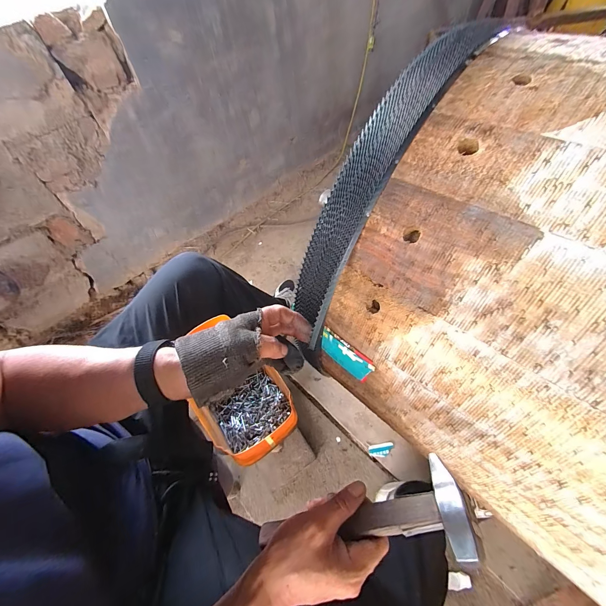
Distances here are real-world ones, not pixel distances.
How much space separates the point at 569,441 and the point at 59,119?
1.242 metres

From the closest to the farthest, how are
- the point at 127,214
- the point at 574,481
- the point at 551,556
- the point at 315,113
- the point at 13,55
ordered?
the point at 574,481 → the point at 551,556 → the point at 13,55 → the point at 127,214 → the point at 315,113

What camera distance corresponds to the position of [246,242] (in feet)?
4.128

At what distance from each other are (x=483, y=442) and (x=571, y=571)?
0.188m

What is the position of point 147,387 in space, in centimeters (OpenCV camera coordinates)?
(-16.3, 8.9, 29.4)

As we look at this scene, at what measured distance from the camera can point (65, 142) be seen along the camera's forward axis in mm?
823

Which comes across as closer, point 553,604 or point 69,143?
point 553,604

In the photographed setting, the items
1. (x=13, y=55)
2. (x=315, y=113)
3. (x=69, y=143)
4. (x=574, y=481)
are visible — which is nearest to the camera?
(x=574, y=481)

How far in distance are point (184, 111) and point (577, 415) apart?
1.281 m

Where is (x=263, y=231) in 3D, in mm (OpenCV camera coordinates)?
(-184, -328, 1294)

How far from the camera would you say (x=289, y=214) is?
4.405ft

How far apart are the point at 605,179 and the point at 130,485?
566 mm

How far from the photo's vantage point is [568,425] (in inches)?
9.23

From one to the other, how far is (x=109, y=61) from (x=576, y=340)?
3.969ft

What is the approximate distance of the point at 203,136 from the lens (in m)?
1.094

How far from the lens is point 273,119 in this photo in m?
1.357

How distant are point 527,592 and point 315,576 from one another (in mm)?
630

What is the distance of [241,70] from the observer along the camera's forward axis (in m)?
1.133

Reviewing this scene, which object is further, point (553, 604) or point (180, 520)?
point (553, 604)

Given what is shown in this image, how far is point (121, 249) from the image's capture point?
42.24 inches

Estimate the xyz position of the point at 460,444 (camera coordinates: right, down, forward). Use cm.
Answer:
(17.9, 16.0, 31.7)

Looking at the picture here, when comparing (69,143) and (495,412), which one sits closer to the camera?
(495,412)

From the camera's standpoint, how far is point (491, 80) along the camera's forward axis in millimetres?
280
